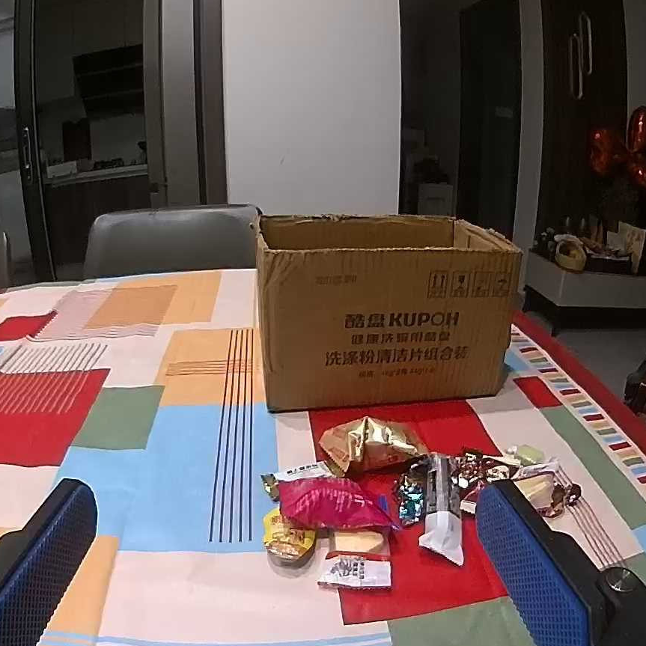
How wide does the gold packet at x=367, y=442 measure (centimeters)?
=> Approx. 4.0 cm.
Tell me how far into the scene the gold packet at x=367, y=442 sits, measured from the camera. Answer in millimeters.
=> Approx. 330 mm.
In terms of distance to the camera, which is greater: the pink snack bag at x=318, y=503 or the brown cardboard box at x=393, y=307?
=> The brown cardboard box.
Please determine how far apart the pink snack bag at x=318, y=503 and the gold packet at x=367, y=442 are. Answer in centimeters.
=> Approx. 7.3 cm.
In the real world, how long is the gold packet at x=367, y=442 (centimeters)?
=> Approx. 6.8 cm.
